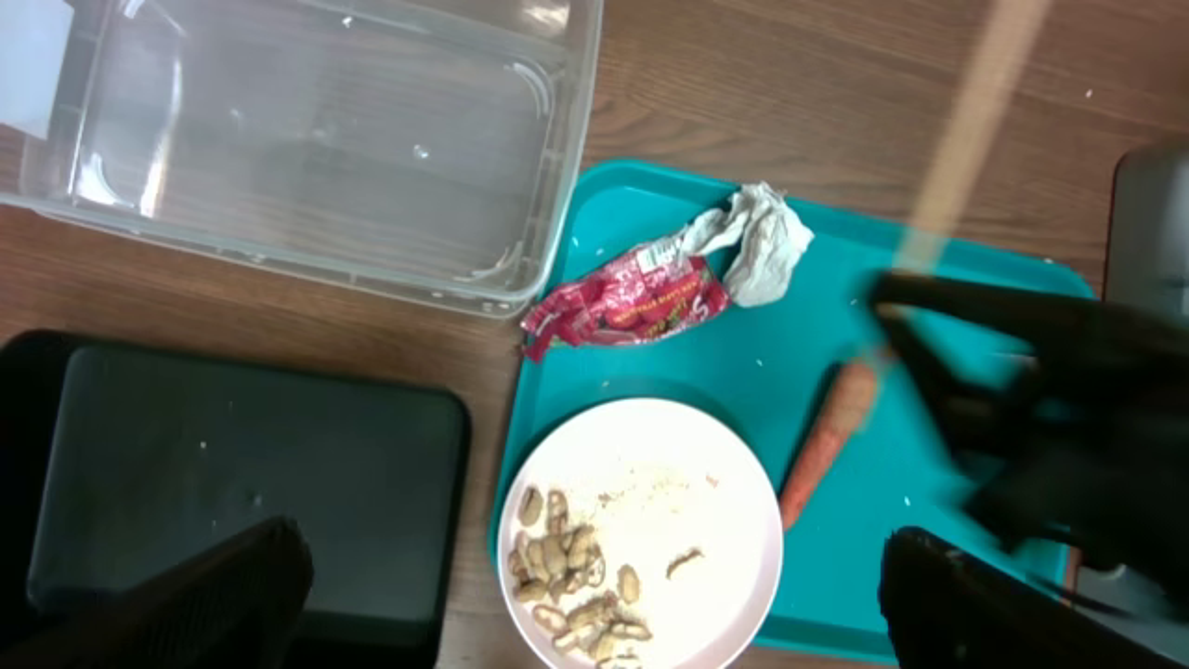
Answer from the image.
Query: Moving the carrot horizontally to reach the red wrapper: right or left?
Result: Left.
Query: Can you confirm whether the red wrapper is narrower than 3 centimetres?
Result: Nope.
Query: Which way, up or down in the image, would the carrot have to slide to end up at the white tissue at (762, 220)?
Result: Up.
